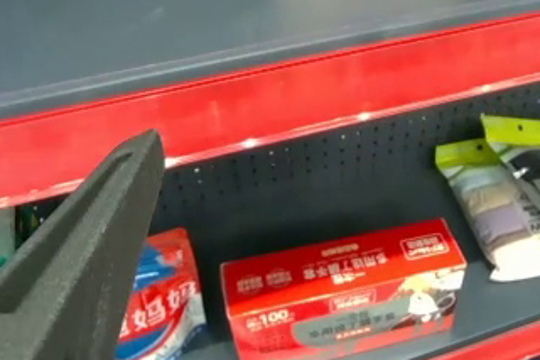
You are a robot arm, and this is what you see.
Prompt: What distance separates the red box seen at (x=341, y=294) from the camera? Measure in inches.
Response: Approximately 20 inches

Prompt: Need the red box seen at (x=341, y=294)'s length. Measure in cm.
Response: Approximately 23 centimeters

